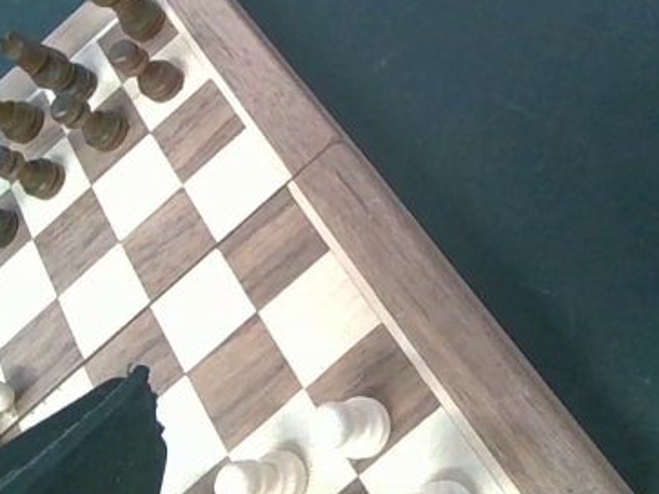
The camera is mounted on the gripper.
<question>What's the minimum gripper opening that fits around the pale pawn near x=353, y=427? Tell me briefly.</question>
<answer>Edge to edge, the pale pawn near x=353, y=427 spans 16 mm.</answer>
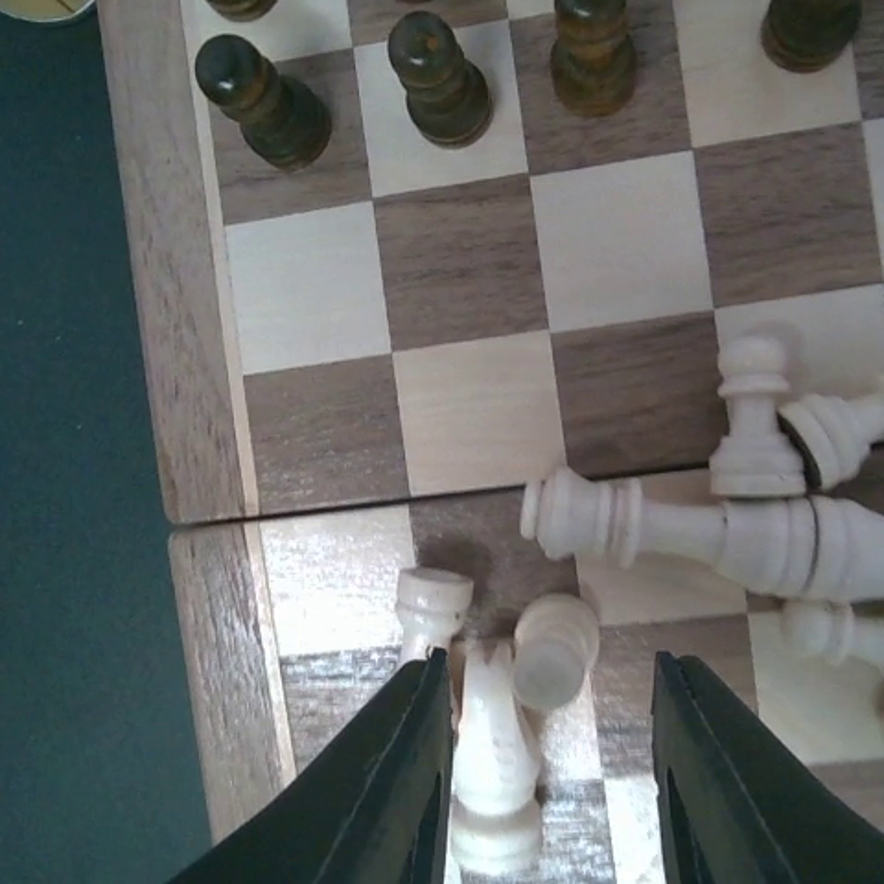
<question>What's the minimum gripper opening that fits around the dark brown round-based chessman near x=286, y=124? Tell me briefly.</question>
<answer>Edge to edge, the dark brown round-based chessman near x=286, y=124 spans 12 mm.</answer>
